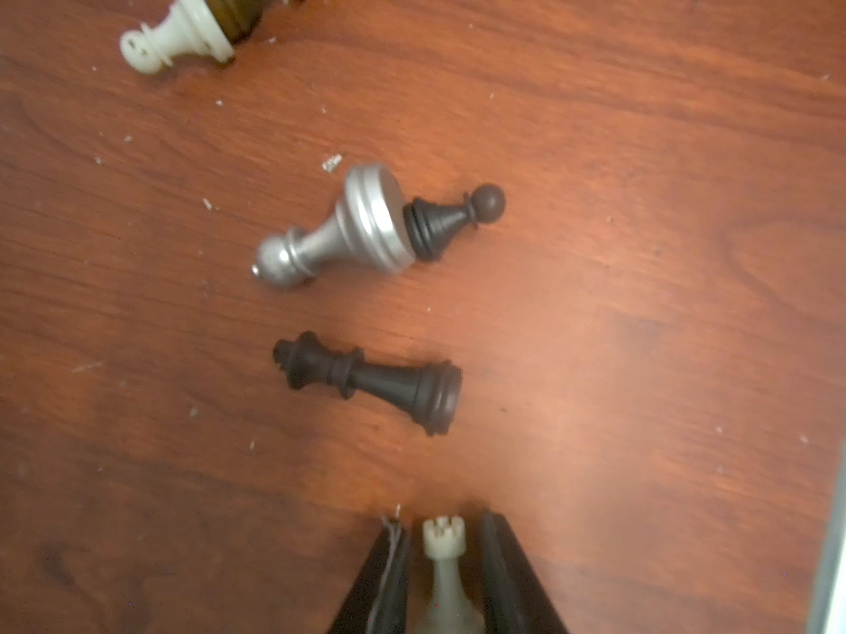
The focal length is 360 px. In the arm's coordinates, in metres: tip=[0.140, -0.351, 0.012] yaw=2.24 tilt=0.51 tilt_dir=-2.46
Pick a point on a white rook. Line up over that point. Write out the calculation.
White rook: pixel (444, 541)
Going straight down, the gripper lands at: (450, 521)
Error right in the image ~ -0.002 m
Error up in the image ~ -0.002 m
Image right, in the arm's axes = (cos(yaw), sin(yaw)) = (cos(2.24), sin(2.24)) = (-0.620, 0.784)
Image up, in the arm's axes = (-sin(yaw), cos(yaw)) = (-0.784, -0.620)
Move = error right * image right + error up * image up = -0.002 * (-0.620, 0.784) + (-0.002) * (-0.784, -0.620) = (0.003, 0.000) m
Target = tip + move = (0.140, -0.351) + (0.003, 0.000) = (0.143, -0.351) m
Length of the move = sqrt(0.003**2 + 0.000**2) = 0.003 m
Lined up to begin with (within 0.02 m)? 0.003 < 0.02, so yes
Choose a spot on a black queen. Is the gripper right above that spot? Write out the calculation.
Black queen: pixel (371, 382)
Going straight down, the gripper lands at: (450, 521)
Error right in the image ~ -0.020 m
Error up in the image ~ 0.036 m
Image right, in the arm's axes = (cos(yaw), sin(yaw)) = (cos(2.24), sin(2.24)) = (-0.620, 0.784)
Image up, in the arm's axes = (-sin(yaw), cos(yaw)) = (-0.784, -0.620)
Move = error right * image right + error up * image up = -0.020 * (-0.620, 0.784) + 0.036 * (-0.784, -0.620) = (-0.016, -0.038) m
Target = tip + move = (0.140, -0.351) + (-0.016, -0.038) = (0.124, -0.389) m
Length of the move = sqrt((-0.016)**2 + (-0.038)**2) = 0.041 m
Lined up (within 0.02 m)? 0.041 >= 0.02, so no
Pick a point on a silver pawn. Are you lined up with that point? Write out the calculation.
Silver pawn: pixel (344, 230)
Going straight down, the gripper lands at: (450, 521)
Error right in the image ~ -0.024 m
Error up in the image ~ 0.070 m
Image right, in the arm's axes = (cos(yaw), sin(yaw)) = (cos(2.24), sin(2.24)) = (-0.620, 0.784)
Image up, in the arm's axes = (-sin(yaw), cos(yaw)) = (-0.784, -0.620)
Move = error right * image right + error up * image up = -0.024 * (-0.620, 0.784) + 0.070 * (-0.784, -0.620) = (-0.040, -0.062) m
Target = tip + move = (0.140, -0.351) + (-0.040, -0.062) = (0.100, -0.413) m
Length of the move = sqrt((-0.040)**2 + (-0.062)**2) = 0.074 m
Lined up (within 0.02 m)? 0.074 >= 0.02, so no
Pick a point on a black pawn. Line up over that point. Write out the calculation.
Black pawn: pixel (449, 217)
Going straight down, the gripper lands at: (450, 521)
Error right in the image ~ 0.000 m
Error up in the image ~ 0.074 m
Image right, in the arm's axes = (cos(yaw), sin(yaw)) = (cos(2.24), sin(2.24)) = (-0.620, 0.784)
Image up, in the arm's axes = (-sin(yaw), cos(yaw)) = (-0.784, -0.620)
Move = error right * image right + error up * image up = 0.000 * (-0.620, 0.784) + 0.074 * (-0.784, -0.620) = (-0.058, -0.046) m
Target = tip + move = (0.140, -0.351) + (-0.058, -0.046) = (0.082, -0.397) m
Length of the move = sqrt((-0.058)**2 + (-0.046)**2) = 0.074 m
Lined up to begin with (within 0.02 m)? 0.074 >= 0.02, so no
